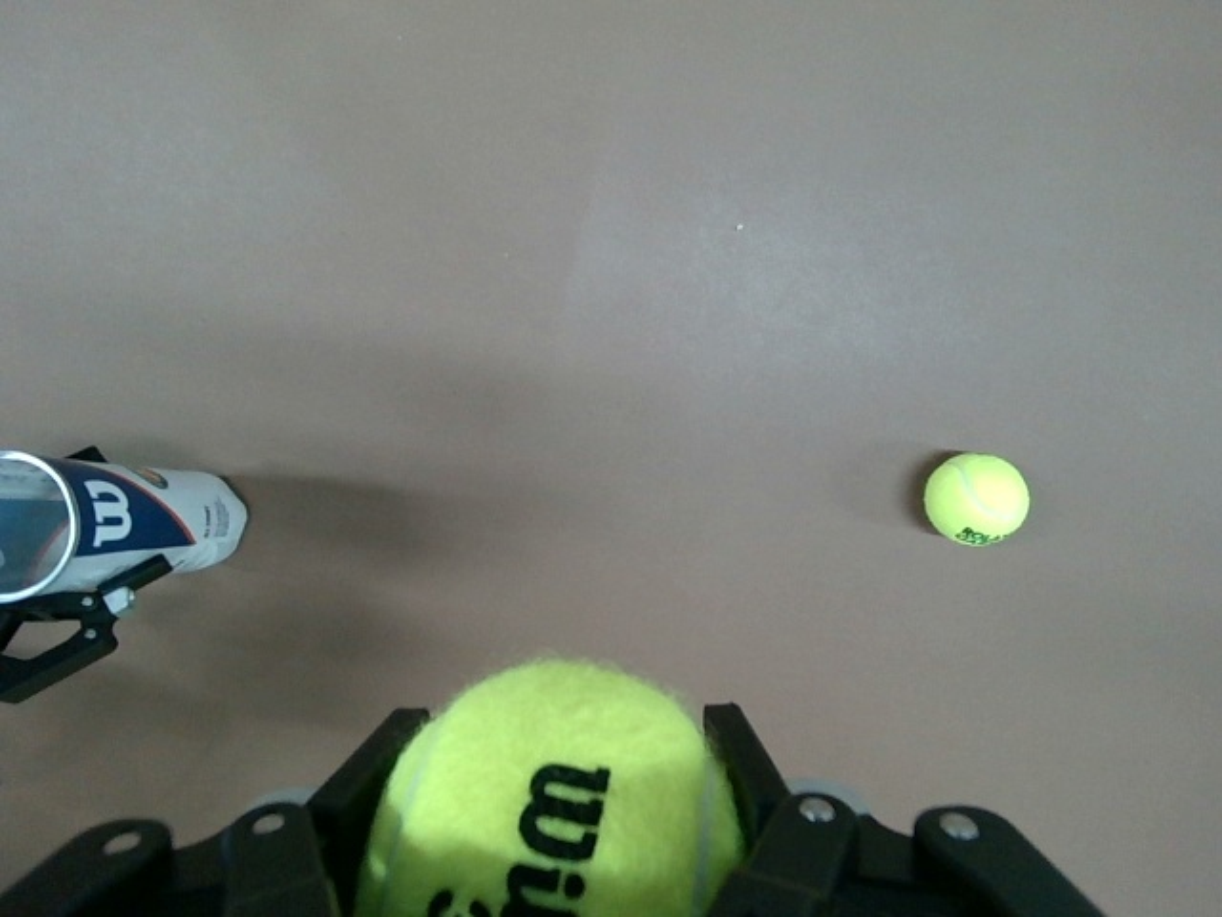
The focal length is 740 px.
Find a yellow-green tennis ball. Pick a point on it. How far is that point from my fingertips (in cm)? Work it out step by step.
Where the fingertips would meet: at (567, 730), depth ~ 16.4 cm
Yellow-green tennis ball: at (978, 501), depth ~ 51.2 cm
Ahead = object depth - fingertip depth = 51.2 - 16.4 = 34.8 cm
Right of the fingertips ~ 26.3 cm
Down from the fingertips ~ -3.2 cm
Straight-line distance = sqrt(ahead**2 + right**2 + down**2) = sqrt(34.8**2 + 26.3**2 + (-3.2)**2) = 43.7 cm
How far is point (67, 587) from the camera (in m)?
0.399
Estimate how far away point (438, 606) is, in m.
0.591
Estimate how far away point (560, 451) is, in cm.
56.5
